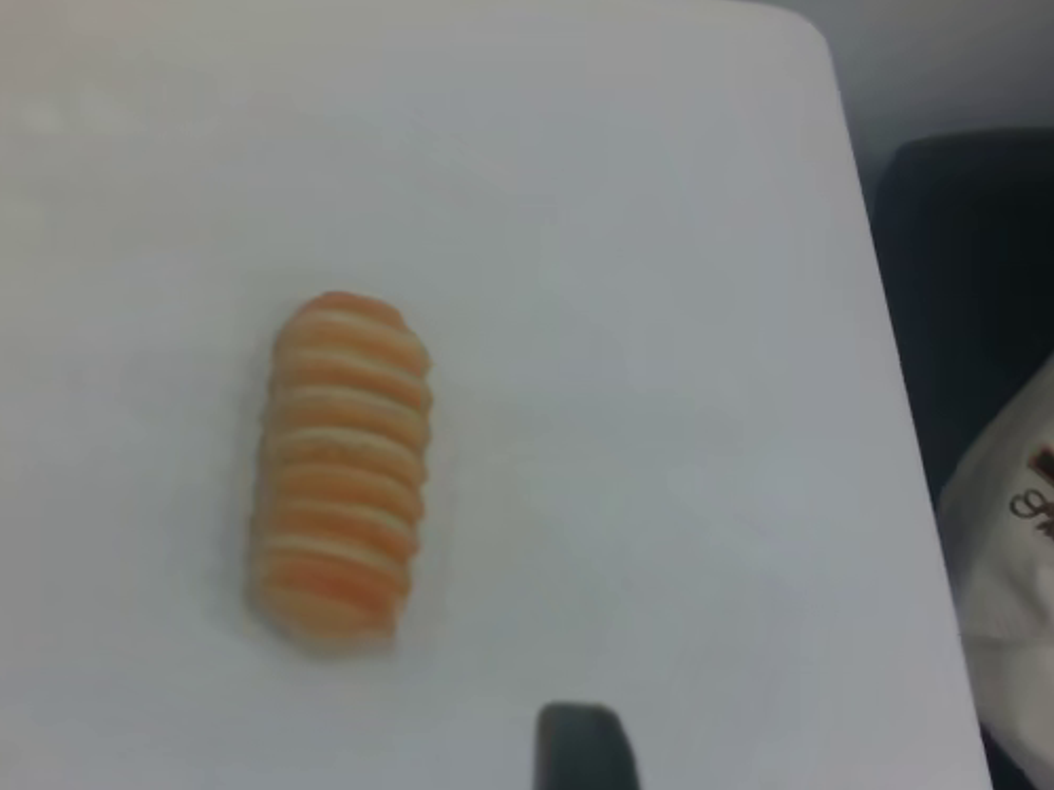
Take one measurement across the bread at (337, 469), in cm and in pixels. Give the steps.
Physical size: about 6.0 cm
Edge pixels: (260, 461), (423, 479)
Size in pixels = sqrt((423 - 260)^2 + (479 - 461)^2) = 164 px
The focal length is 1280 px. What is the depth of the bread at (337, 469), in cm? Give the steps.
Depth = focal length * physical size / size in pixels = 1280 * 6.0 / 164 = 46.8 cm
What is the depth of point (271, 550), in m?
0.444
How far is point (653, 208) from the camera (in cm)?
60.1
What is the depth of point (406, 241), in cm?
56.8
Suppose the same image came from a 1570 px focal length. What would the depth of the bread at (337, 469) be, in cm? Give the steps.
Depth = focal length * physical size / size in pixels = 1570 * 6.0 / 164 = 57.4 cm
